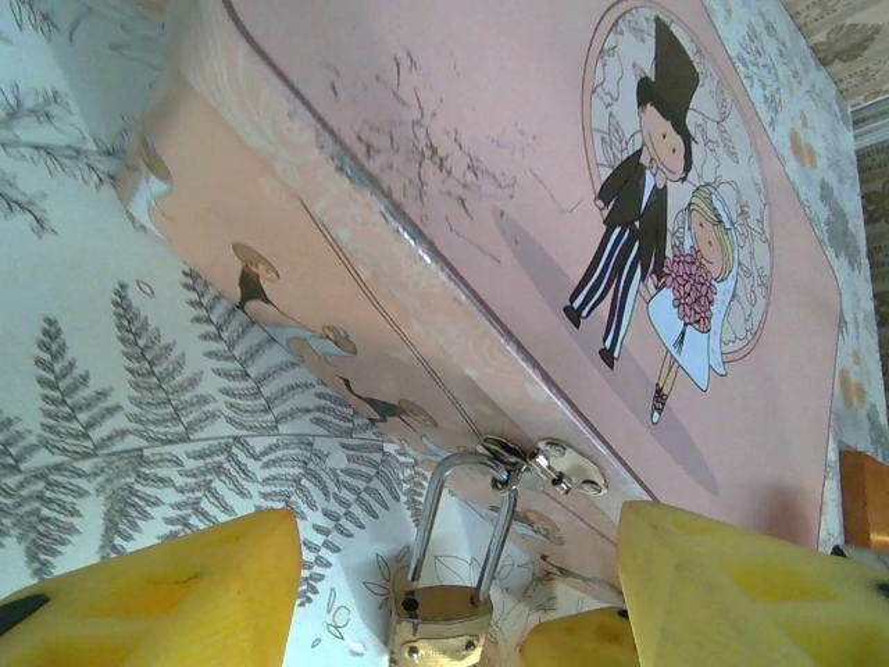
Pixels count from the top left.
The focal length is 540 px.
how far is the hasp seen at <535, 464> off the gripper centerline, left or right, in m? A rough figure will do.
I'd say 0.02 meters to the right.
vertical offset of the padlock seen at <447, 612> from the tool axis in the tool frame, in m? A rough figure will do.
Move 0.07 meters down.
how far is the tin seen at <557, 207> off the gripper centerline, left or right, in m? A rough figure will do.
I'd say 0.02 meters to the right.
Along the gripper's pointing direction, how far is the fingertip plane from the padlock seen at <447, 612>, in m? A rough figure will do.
Still 0.04 meters.
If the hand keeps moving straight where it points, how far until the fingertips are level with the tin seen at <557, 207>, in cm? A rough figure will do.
5 centimeters ahead.
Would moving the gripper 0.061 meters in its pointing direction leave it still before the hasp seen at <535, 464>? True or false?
false
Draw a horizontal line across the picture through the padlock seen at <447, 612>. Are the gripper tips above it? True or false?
True.
